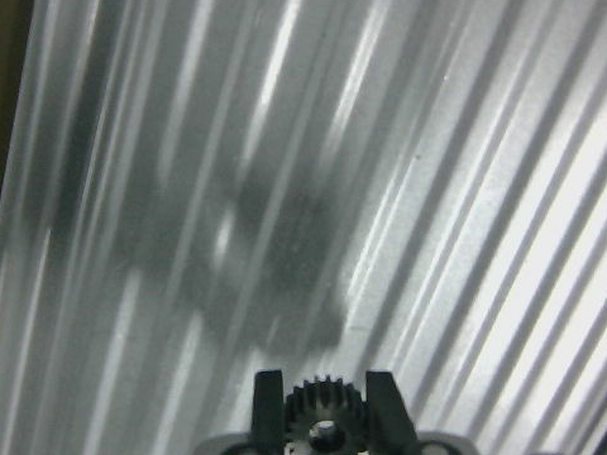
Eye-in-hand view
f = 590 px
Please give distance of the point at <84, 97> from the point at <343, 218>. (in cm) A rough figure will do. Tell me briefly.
~7 centimeters
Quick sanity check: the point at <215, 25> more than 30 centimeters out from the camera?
No.
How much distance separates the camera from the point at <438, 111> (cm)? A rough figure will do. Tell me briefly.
Close to 15 centimeters.
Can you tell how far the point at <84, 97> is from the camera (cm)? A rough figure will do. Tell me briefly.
14 centimeters or so.
